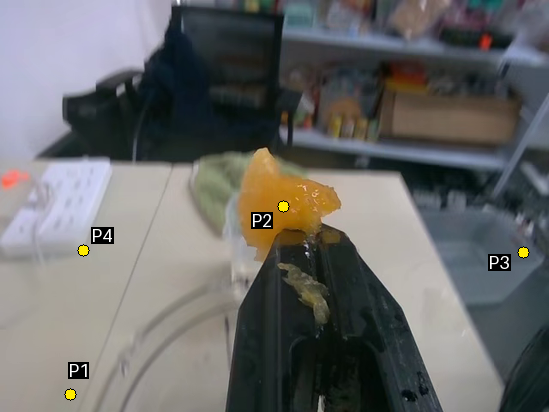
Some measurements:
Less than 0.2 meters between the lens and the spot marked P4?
no
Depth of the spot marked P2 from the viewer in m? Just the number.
0.088
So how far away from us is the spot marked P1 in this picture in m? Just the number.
0.279
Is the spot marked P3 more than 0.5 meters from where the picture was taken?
yes
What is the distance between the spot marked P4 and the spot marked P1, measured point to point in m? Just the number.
0.173
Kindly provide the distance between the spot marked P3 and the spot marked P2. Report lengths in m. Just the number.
1.212
